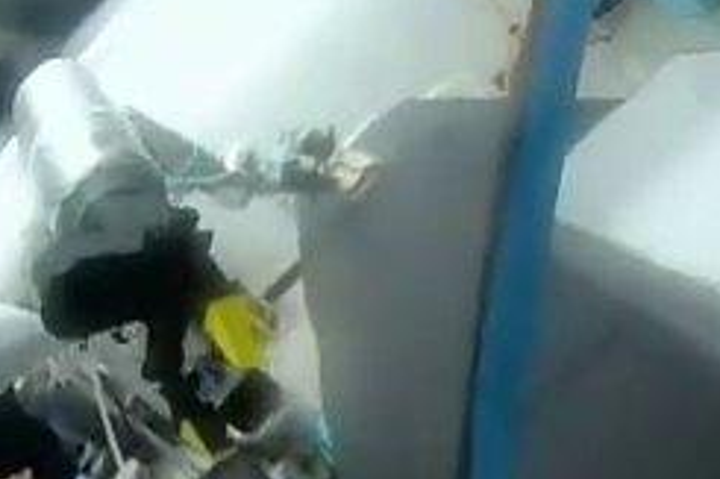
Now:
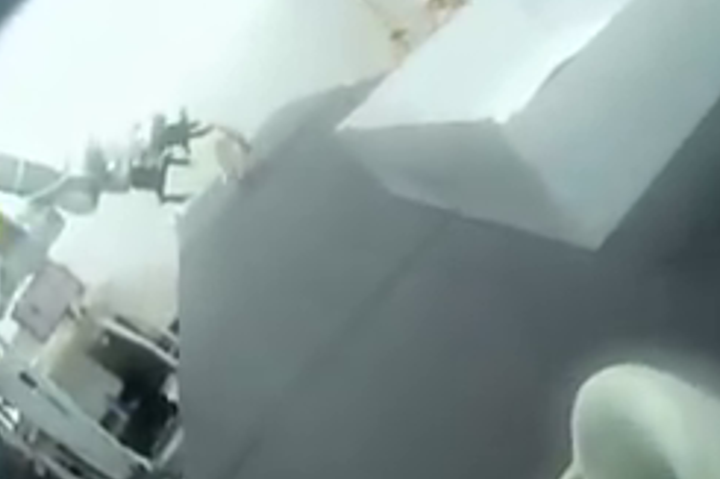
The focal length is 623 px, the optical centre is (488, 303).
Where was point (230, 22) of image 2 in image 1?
[348, 2]
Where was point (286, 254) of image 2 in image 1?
[443, 292]
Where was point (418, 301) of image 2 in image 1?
[608, 397]
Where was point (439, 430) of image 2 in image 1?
out of view
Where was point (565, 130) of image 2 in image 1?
out of view
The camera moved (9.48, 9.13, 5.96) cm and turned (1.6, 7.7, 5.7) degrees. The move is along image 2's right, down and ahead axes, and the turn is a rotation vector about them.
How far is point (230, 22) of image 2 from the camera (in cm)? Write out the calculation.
Match in image 1: (348, 2)
Lens distortion: too large to triangulate
Estimated depth ≈ 386.1 cm
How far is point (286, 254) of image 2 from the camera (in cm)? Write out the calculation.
Match in image 1: (443, 292)
Lens distortion: too large to triangulate
Estimated depth ≈ 84.1 cm
